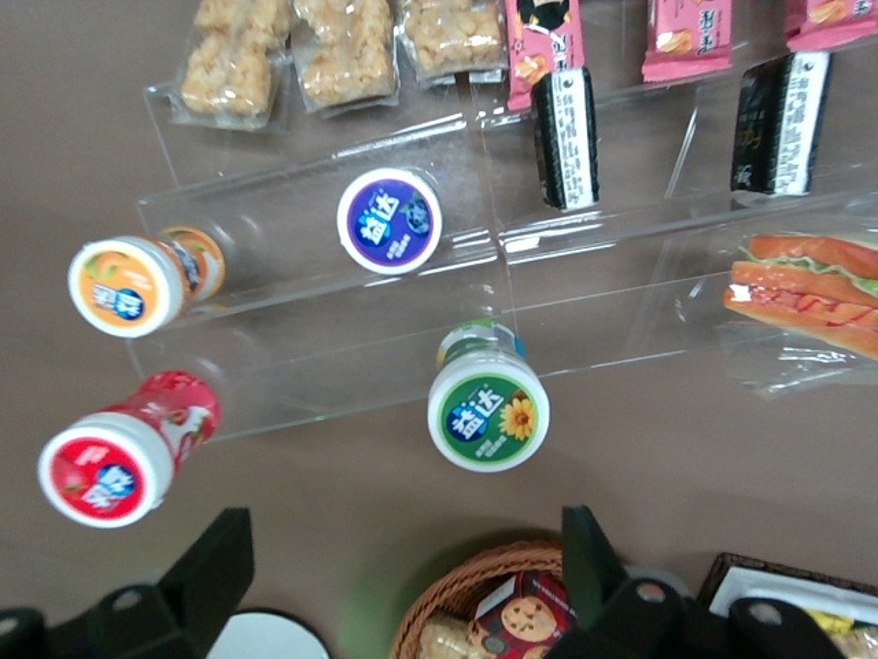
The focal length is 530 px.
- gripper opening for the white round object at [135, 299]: 0.058 metres
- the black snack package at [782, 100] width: 0.047 metres
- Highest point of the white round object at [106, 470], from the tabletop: 0.233 metres
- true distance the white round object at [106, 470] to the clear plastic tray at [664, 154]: 0.434 metres
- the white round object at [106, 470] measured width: 0.058 metres
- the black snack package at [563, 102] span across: 0.033 metres
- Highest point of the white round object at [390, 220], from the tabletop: 0.169 metres
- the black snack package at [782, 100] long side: 0.071 metres
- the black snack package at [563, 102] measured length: 0.072 metres
